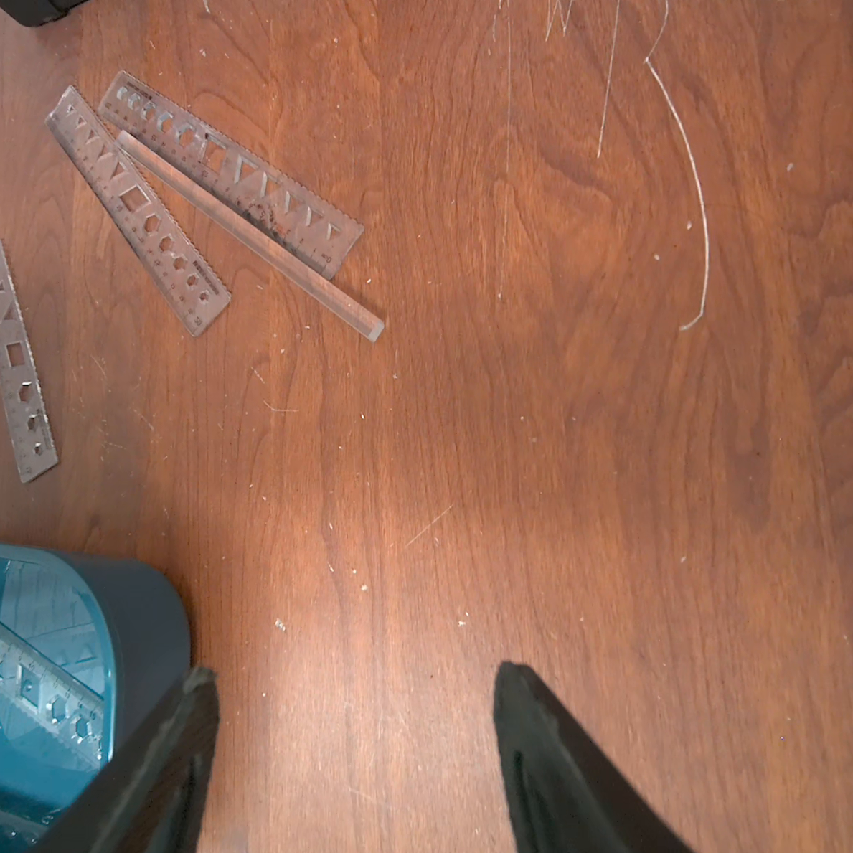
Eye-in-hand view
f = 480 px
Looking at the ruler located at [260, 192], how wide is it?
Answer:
0.030 m.
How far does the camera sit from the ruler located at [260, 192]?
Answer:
0.264 m.
